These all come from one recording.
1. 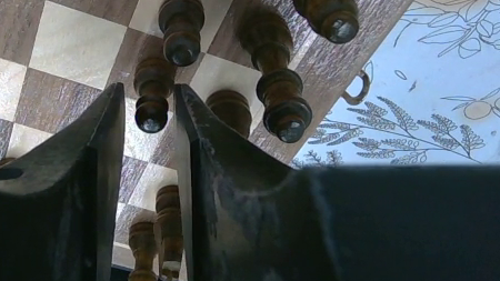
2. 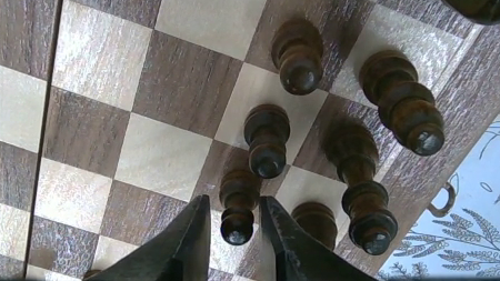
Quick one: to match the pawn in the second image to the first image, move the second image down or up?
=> up
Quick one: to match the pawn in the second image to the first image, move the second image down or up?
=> up
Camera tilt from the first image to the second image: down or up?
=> up
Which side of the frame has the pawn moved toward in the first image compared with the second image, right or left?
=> left
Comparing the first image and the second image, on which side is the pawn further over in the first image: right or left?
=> left
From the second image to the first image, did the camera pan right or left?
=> right
